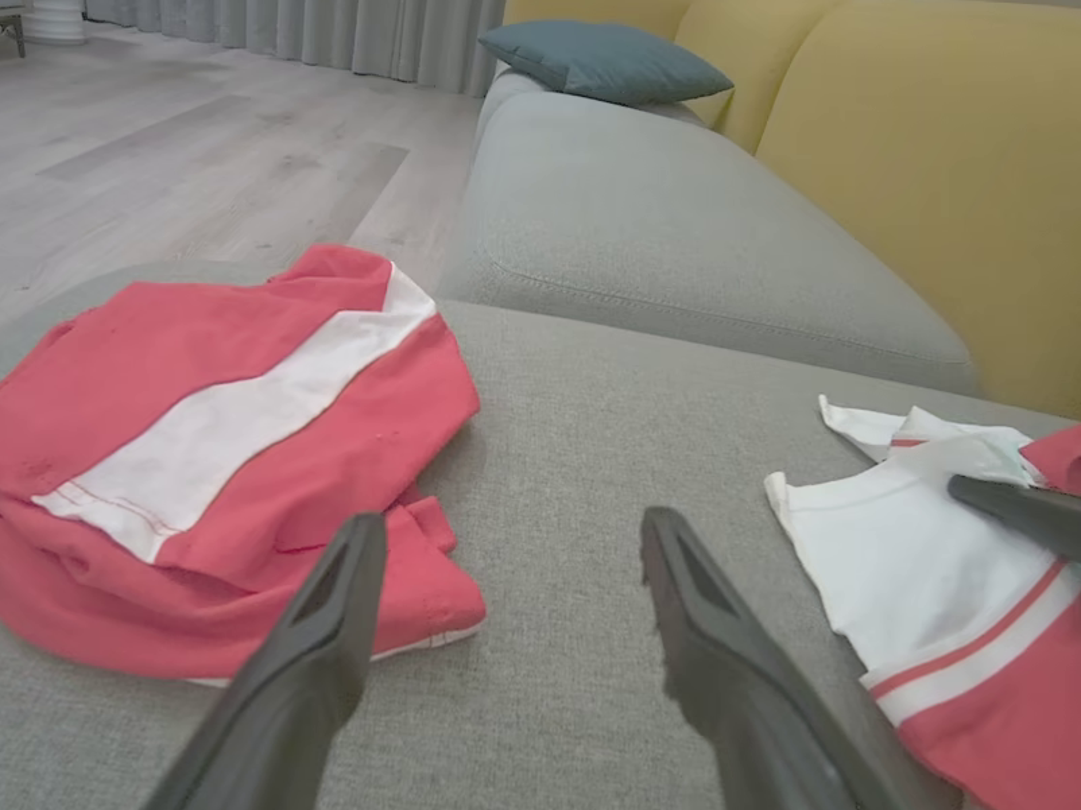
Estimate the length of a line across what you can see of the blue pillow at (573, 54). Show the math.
Actual size ≈ 63.9 cm
Edge pixels: (482, 36), (730, 86)
Size in the image = √((730 − 482)² + (86 − 36)²) = 253 px
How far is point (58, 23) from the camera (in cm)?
252.4
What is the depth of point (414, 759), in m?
0.185
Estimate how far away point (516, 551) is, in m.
0.249
